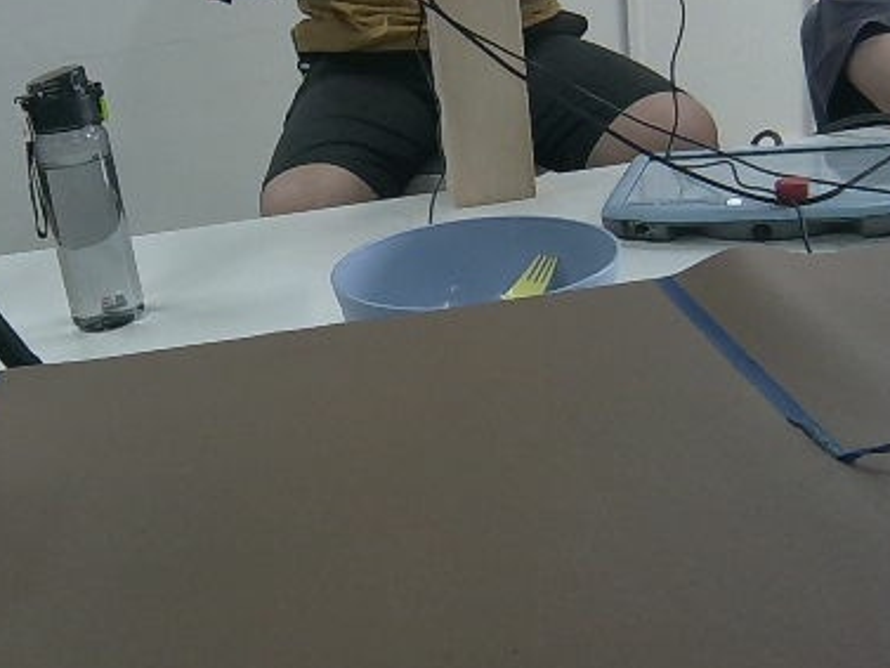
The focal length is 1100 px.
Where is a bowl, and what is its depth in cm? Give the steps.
Location: (447, 265)
Opposite edges: (331, 282), (613, 240)
Span in pixels = √((613 − 331)² + (282 − 240)²) = 285 px
Physical span ≈ 19.6 cm
Depth = focal length × physical span / span in pixels = 1100 × 19.6 / 285 = 75.6 cm
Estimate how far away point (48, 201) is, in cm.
96.7
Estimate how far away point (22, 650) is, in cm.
38.9
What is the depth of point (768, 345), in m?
0.54
